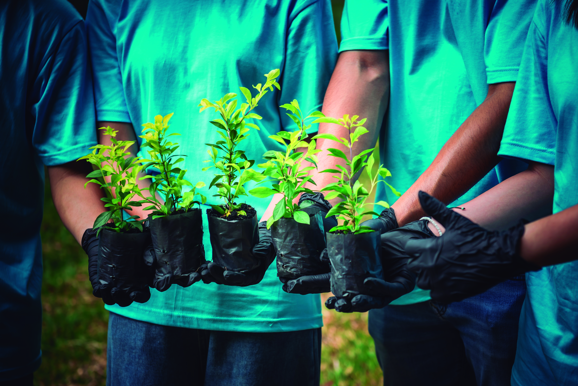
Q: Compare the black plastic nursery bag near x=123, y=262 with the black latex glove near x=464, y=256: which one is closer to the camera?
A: black latex glove
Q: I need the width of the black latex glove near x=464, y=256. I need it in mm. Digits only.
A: 113
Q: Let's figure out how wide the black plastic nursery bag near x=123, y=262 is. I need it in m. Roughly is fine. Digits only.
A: 0.08
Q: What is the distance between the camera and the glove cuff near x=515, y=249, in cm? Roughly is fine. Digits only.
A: 70
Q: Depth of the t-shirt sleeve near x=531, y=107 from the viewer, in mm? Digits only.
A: 826
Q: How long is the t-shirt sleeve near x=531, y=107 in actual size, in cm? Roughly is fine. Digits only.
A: 24
